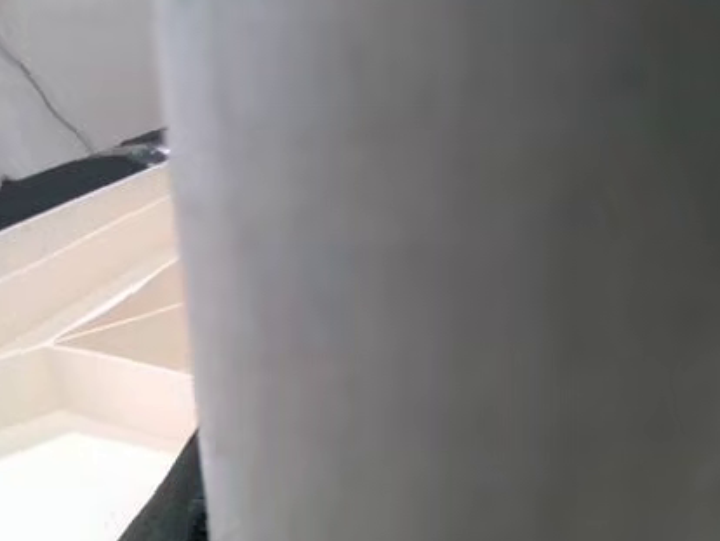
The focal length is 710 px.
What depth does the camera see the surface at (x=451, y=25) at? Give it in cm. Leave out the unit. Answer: 4.2
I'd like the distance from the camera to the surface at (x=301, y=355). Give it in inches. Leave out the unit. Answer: 2.0
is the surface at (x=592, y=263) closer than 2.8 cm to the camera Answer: No.
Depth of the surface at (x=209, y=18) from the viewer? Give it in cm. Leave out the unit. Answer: 4.7
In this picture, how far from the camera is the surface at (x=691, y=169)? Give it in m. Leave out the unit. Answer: 0.043
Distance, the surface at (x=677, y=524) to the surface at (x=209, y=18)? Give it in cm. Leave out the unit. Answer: 5.0
